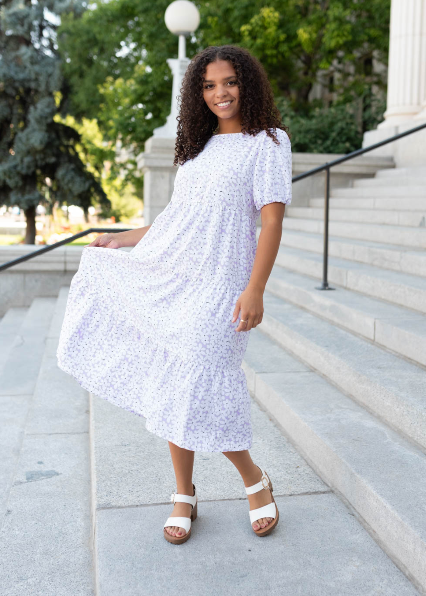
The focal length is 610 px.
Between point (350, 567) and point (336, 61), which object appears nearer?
point (350, 567)

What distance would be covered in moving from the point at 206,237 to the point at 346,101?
44.2 feet

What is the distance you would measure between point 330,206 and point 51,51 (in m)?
14.3

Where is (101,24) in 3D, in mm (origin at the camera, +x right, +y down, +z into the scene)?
(-2964, -7290, 16141)

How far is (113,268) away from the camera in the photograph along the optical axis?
2.39 meters

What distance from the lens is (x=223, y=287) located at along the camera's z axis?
2.11 m

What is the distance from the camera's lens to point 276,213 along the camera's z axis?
2.07 m

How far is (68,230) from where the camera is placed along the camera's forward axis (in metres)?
32.5

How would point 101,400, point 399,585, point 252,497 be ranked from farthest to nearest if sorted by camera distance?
point 101,400
point 252,497
point 399,585

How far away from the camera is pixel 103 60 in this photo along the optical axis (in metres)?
17.4

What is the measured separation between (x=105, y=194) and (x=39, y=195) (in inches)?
81.3

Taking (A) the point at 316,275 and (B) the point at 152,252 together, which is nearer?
(B) the point at 152,252

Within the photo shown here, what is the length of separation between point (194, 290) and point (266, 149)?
55 cm

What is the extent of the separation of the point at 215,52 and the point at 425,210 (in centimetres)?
435

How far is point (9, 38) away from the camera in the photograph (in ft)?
61.3

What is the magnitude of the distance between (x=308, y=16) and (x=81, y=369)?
13.7 meters

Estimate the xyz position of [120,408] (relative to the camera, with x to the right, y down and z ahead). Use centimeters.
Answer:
(-57, 68, 373)

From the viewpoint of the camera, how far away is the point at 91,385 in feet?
7.73

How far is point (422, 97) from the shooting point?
374 inches

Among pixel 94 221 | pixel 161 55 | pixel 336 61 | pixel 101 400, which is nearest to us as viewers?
pixel 101 400

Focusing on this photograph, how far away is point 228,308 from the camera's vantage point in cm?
210

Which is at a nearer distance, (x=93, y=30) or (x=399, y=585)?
(x=399, y=585)

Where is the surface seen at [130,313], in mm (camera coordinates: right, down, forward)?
(-315, 59, 2324)
